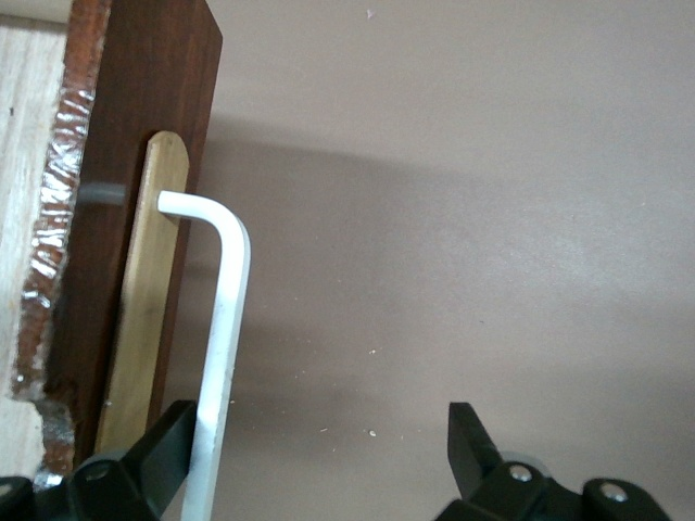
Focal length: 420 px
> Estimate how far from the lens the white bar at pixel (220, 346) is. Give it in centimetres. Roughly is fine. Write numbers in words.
Fourteen centimetres.
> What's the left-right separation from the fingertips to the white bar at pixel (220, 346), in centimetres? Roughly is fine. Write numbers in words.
Left: three centimetres.
